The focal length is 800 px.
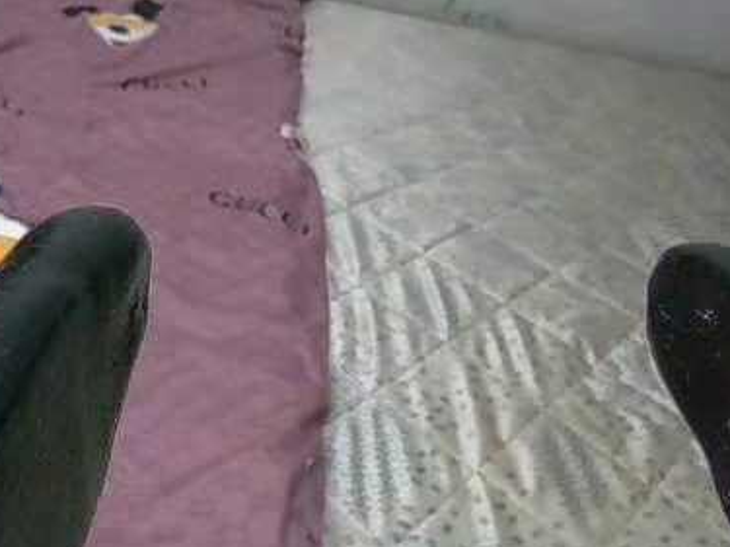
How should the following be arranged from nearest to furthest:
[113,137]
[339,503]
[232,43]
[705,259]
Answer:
[705,259], [339,503], [113,137], [232,43]

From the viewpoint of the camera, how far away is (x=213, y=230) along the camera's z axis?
2.265 ft

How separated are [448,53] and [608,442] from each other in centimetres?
79.1

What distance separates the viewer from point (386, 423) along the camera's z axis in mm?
589

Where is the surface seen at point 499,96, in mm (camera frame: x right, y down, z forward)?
(197, -261, 1154)

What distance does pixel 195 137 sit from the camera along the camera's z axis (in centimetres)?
80.5

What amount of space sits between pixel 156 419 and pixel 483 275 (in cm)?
36.9

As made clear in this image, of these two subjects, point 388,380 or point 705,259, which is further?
point 388,380

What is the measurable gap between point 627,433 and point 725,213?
19.47 inches

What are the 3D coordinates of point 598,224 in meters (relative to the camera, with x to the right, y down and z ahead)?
(0.266, -0.056, 0.908)

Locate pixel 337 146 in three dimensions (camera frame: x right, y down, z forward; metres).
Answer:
(-0.032, -0.148, 0.916)

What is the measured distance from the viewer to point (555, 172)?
0.99 m

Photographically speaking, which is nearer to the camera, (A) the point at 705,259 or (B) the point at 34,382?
(B) the point at 34,382

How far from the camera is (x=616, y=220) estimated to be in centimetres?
92.6

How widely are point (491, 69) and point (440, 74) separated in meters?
0.12

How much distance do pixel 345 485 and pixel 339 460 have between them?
2.1 centimetres

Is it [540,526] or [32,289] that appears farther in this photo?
[540,526]

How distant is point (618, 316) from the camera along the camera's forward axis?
771 millimetres

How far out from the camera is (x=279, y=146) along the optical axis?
820mm

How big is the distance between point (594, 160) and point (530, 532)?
0.63 m

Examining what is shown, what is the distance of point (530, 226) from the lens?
0.87m

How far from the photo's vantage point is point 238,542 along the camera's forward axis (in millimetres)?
454

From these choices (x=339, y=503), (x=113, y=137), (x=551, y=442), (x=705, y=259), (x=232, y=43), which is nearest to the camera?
(x=705, y=259)
